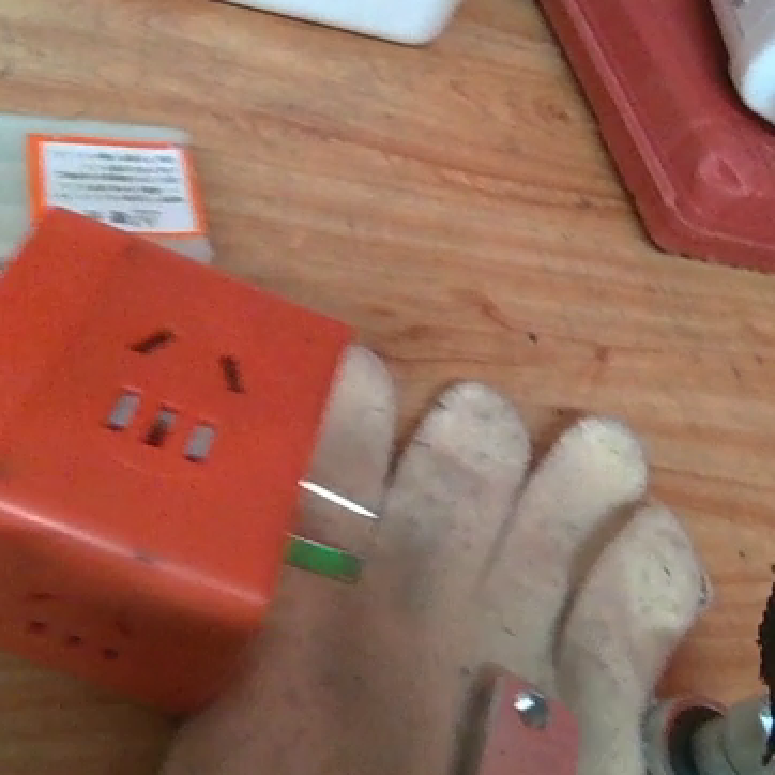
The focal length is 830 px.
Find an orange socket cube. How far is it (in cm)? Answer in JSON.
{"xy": [97, 469], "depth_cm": 11.9}
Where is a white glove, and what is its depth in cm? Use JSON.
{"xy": [502, 576], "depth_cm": 19.0}
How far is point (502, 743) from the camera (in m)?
0.161
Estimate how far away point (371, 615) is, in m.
0.173
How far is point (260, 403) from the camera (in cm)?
13.5
